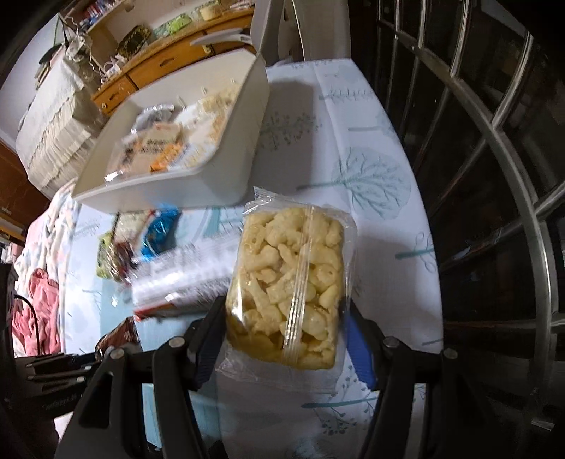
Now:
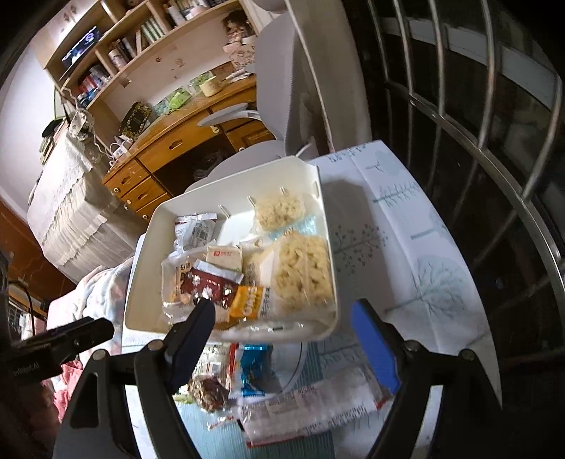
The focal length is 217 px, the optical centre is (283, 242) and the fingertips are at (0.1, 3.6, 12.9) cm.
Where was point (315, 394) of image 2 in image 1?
[193, 253]
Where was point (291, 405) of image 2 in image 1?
[170, 264]
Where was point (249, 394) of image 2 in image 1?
[148, 257]
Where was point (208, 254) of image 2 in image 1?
[152, 130]
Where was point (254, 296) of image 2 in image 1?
[174, 151]
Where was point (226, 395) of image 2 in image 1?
[130, 259]
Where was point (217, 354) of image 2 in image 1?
[136, 221]
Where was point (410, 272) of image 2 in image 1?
[338, 157]
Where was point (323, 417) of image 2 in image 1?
[194, 281]
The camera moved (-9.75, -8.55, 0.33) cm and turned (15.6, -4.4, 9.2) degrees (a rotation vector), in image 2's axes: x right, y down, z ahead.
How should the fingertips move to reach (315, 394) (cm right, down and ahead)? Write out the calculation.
In image 1: (193, 253)
Lens distortion: too large to triangulate
Depth: about 18.3 cm
Right of the camera: about 3.3 cm
Down from the camera: about 15.8 cm
From the fingertips = (right, down, depth) - fingertips = (3.3, 15.8, 18.3) - (0.1, 3.6, 12.9) = (3.2, 12.2, 5.4) cm
Would closing now pinch that exact spot? no
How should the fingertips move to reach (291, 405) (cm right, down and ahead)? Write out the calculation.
In image 1: (170, 264)
Lens distortion: too large to triangulate
Depth: about 18.2 cm
Right of the camera: about 0.9 cm
Down from the camera: about 17.3 cm
From the fingertips = (right, down, depth) - fingertips = (0.9, 17.3, 18.2) - (0.1, 3.6, 12.9) = (0.8, 13.7, 5.3) cm
Would closing now pinch that exact spot? no
